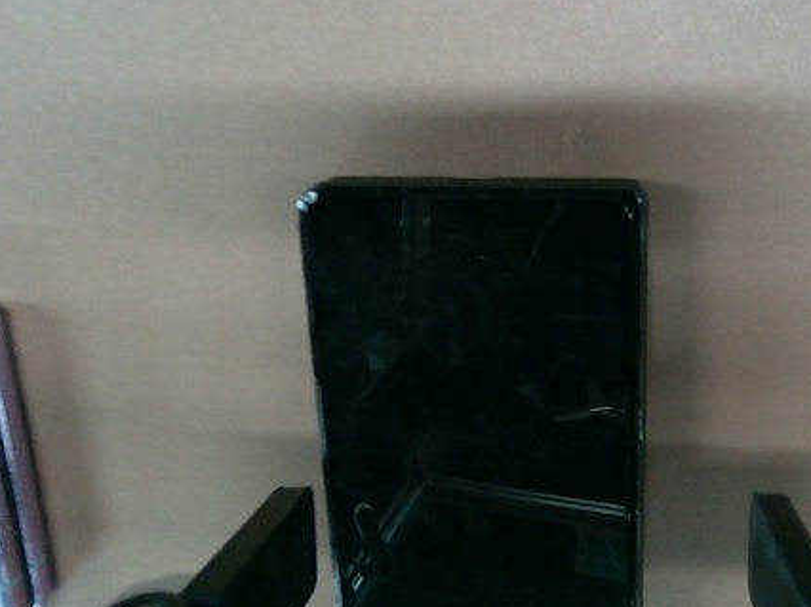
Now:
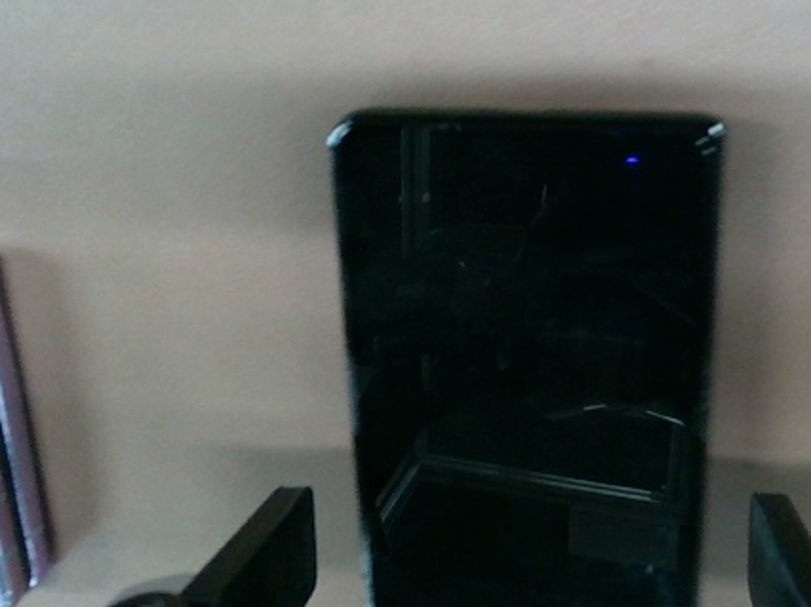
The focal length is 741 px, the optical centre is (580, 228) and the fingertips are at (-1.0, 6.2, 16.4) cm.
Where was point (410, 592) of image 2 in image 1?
out of view
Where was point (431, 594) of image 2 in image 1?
out of view
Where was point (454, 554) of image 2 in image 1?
[418, 575]
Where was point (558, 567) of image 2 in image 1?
[516, 584]
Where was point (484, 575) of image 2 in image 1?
[446, 594]
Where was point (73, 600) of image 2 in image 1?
out of view
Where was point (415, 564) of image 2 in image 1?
[384, 584]
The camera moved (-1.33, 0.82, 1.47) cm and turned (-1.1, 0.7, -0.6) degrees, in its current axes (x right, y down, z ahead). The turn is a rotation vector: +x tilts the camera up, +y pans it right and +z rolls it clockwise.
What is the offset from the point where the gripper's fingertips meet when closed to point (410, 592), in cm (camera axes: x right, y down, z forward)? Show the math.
Match in image 1: out of view, so can't triangulate
Estimated depth: about 15.5 cm
Right of the camera = (x - centre x) * depth / focal length = (410 - 580) * 15.5 / 741 = -3.6 cm
Down from the camera = (y - centre y) * depth / focal length = (592 - 228) * 15.5 / 741 = 7.6 cm
Offset = (right, down, depth) - fingertips = (-3.6, 7.6, 15.5) - (-1.0, 6.2, 16.4) = (-2.6, 1.4, -0.9) cm
Between the fingers? maybe
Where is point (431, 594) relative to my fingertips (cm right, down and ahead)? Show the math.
Match in image 1: out of view, so can't triangulate
Estimated depth: about 15.4 cm
Right of the camera = (x - centre x) * depth / focal length = (431 - 580) * 15.4 / 741 = -3.1 cm
Down from the camera = (y - centre y) * depth / focal length = (594 - 228) * 15.4 / 741 = 7.6 cm
Offset = (right, down, depth) - fingertips = (-3.1, 7.6, 15.4) - (-1.0, 6.2, 16.4) = (-2.1, 1.4, -1.0) cm
Between the fingers? maybe
